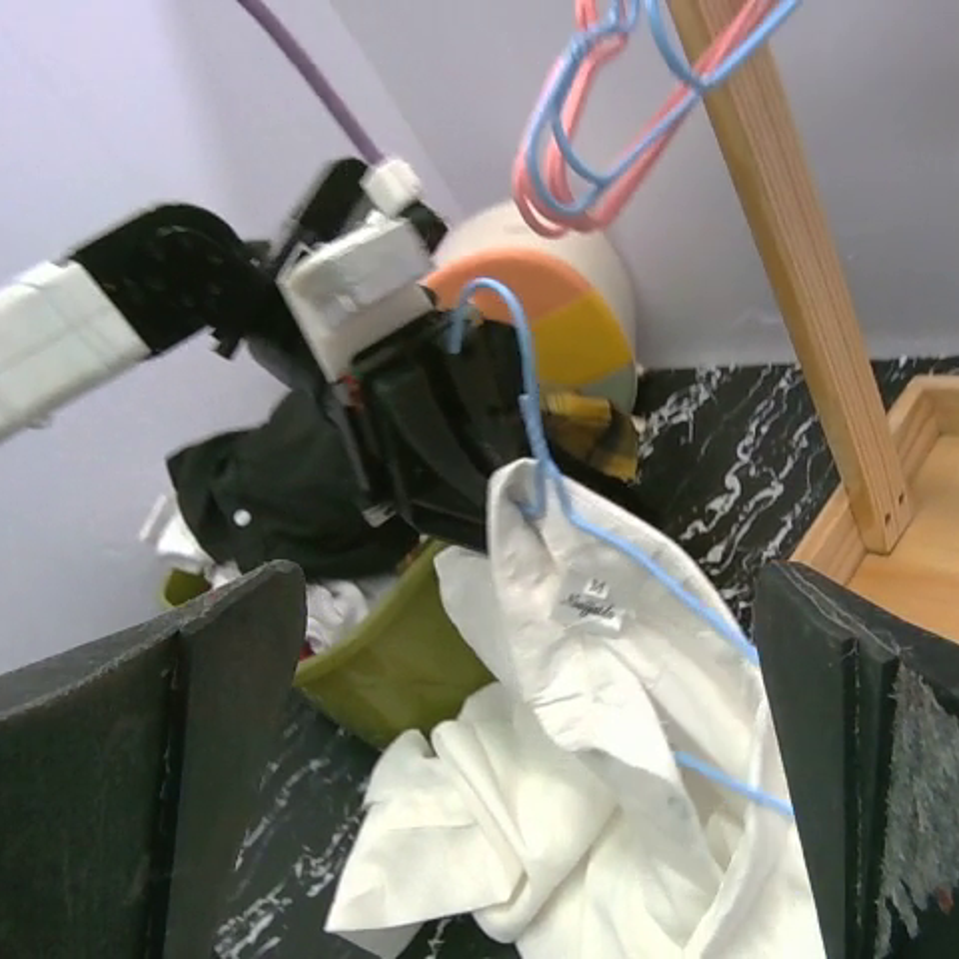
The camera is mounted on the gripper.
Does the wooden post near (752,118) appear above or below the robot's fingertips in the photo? Above.
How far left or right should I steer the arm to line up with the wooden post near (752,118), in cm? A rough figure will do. 10 centimetres to the right.
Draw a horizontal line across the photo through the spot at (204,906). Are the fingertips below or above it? Above.
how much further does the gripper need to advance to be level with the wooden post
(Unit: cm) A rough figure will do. 31 centimetres.
